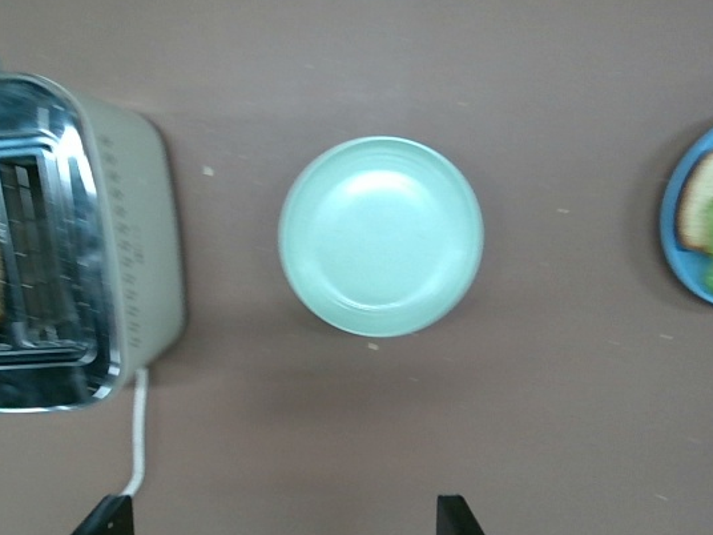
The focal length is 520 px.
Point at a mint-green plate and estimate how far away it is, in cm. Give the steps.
Location: (382, 228)
Opposite edges: (280, 236), (482, 236)
Size in pixels = 482 - 280 = 202 px
Actual size ≈ 20.3 cm
Depth = focal length * actual size / size in pixels = 520 * 20.3 / 202 = 52.3 cm
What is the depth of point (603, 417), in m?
0.57
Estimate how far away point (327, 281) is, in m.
0.55
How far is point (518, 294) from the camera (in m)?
0.55
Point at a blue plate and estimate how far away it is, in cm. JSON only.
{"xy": [689, 264], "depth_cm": 52.1}
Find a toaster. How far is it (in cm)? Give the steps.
Location: (65, 168)
Opposite edges: (11, 74), (70, 409)
Size in pixels = sqrt((70 - 11)^2 + (409 - 74)^2) = 340 px
Actual size ≈ 24.5 cm
Depth = focal length * actual size / size in pixels = 520 * 24.5 / 340 = 37.5 cm
